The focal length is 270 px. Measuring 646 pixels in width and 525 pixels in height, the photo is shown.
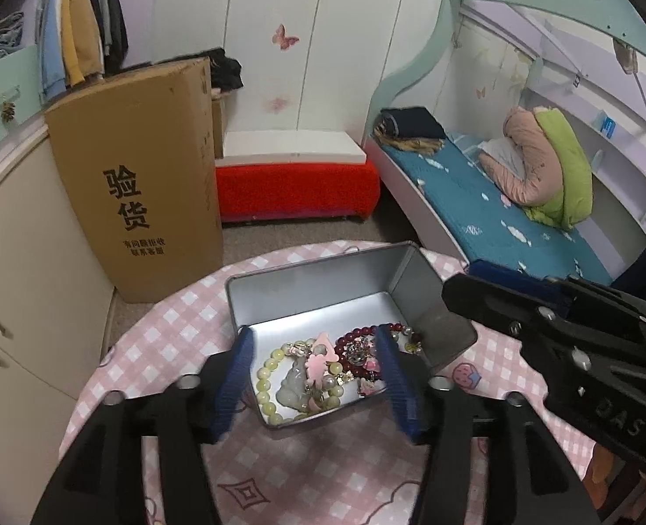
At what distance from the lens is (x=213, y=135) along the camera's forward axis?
3.035 ft

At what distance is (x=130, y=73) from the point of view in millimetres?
498

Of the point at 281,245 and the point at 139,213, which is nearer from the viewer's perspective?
the point at 139,213

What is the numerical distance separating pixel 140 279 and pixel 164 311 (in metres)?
0.837

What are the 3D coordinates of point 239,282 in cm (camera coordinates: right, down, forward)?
(-5.2, 1.3, 16.5)

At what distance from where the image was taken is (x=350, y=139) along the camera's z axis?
1311mm

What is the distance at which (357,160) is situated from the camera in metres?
1.194

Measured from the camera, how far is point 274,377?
18.5 cm

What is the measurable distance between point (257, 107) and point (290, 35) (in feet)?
1.353

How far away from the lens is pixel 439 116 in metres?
1.387

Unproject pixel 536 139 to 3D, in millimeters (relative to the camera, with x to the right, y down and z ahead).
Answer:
(1080, -619, 947)

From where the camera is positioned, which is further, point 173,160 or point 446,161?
point 446,161

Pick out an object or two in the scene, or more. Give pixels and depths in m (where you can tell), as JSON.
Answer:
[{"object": "bed", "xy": [513, 214], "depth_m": 1.033}, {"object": "jade pendant", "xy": [294, 386], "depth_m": 0.180}, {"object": "pale green bead bracelet", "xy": [264, 382]}, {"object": "pink checked tablecloth", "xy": [316, 473], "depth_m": 0.143}, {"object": "open silver tin", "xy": [316, 285], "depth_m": 0.201}, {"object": "tall cardboard box", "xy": [140, 188], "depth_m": 0.605}]

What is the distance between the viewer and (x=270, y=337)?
0.209 metres

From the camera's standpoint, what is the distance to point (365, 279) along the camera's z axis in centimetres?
22.2

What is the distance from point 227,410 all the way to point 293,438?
0.114m

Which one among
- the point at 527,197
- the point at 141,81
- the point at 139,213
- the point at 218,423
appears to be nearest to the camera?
the point at 218,423

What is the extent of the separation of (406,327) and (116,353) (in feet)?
0.833
